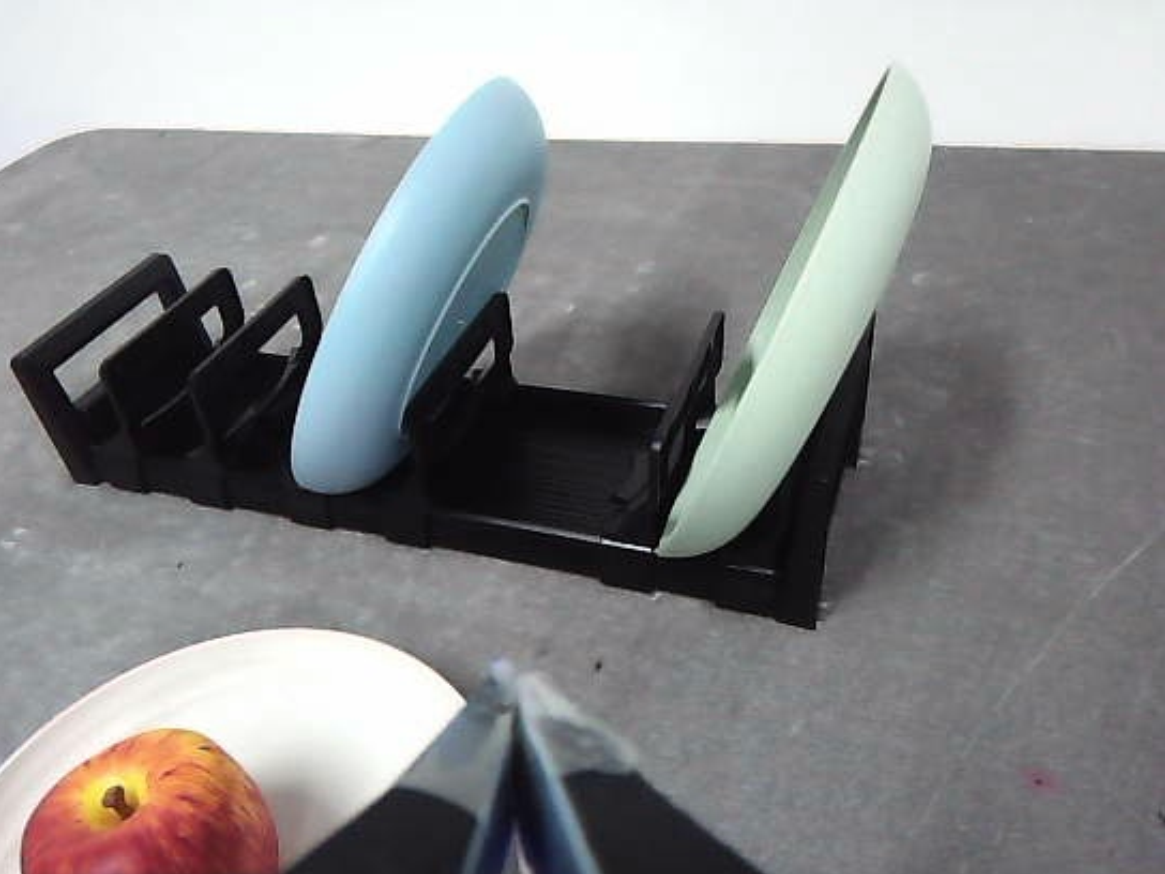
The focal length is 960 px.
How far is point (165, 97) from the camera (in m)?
0.958
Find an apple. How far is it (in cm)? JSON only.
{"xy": [161, 808], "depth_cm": 28.3}
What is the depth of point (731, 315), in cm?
57.6
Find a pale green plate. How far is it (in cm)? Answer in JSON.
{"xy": [823, 300], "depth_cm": 28.6}
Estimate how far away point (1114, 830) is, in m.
0.312
